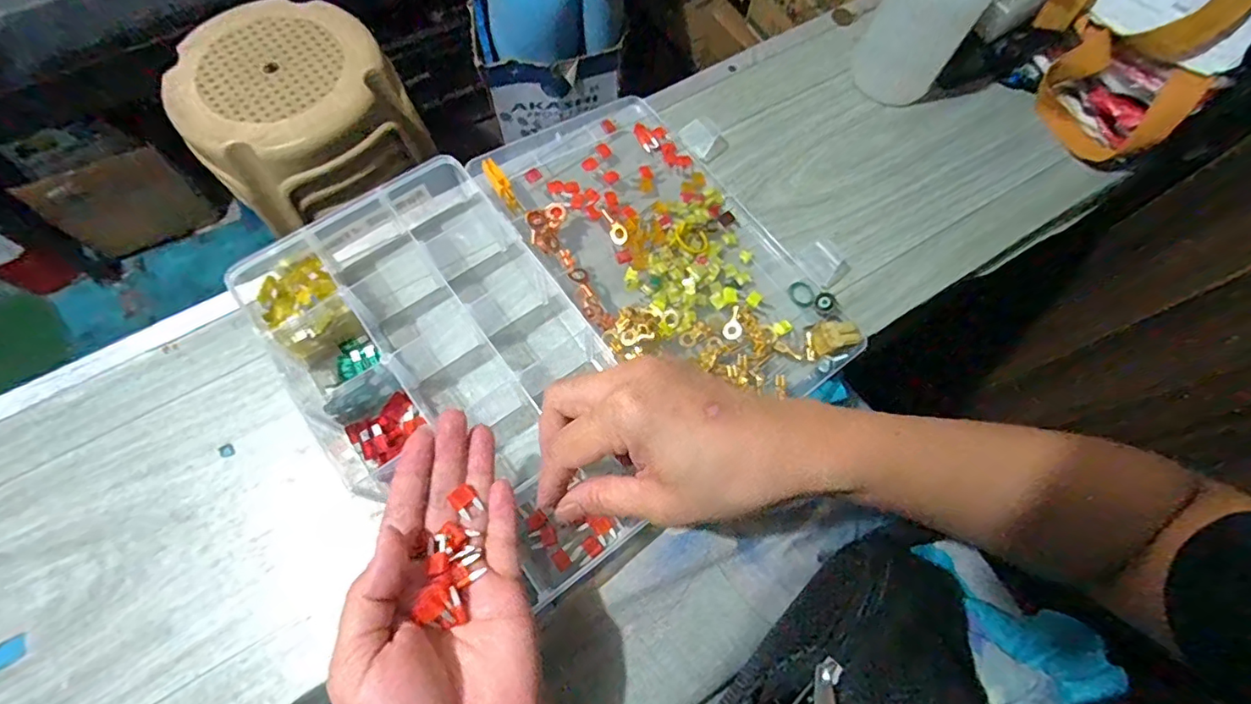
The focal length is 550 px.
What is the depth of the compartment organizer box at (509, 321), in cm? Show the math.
Edge pixels: (344, 482), (724, 187)
True size ≈ 32.7 cm
Size in pixels = √((724 - 344)² + (482 - 187)²) = 481 px
Distance from the camera = focal length · true size / size in pixels = 550 · 32.7 / 481 = 37.4 cm
